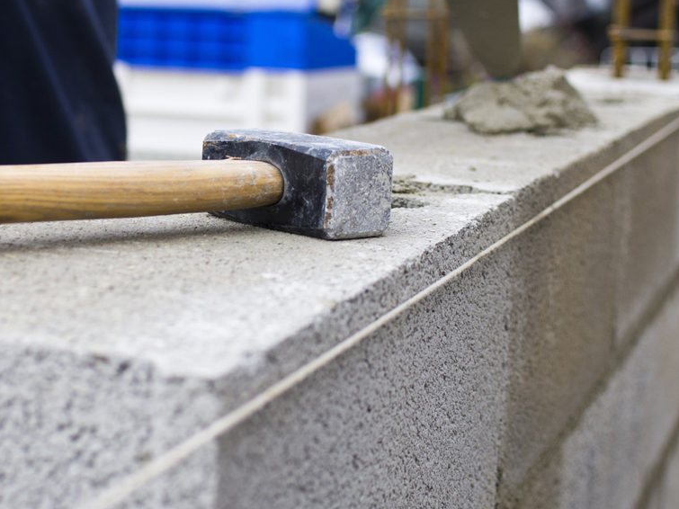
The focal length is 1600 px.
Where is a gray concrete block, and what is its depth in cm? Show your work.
Pixel: (559, 325)
Endpoints: (512, 491), (604, 181)
Apparent size = √((604 − 512)² + (491 − 181)²) = 323 px
Physical size ≈ 22.3 cm
Distance from the camera = focal length × physical size ÷ apparent size = 1600 × 22.3 ÷ 323 = 110.5 cm
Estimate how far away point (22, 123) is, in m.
1.124
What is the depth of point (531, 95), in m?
1.222
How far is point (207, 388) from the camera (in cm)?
81.0
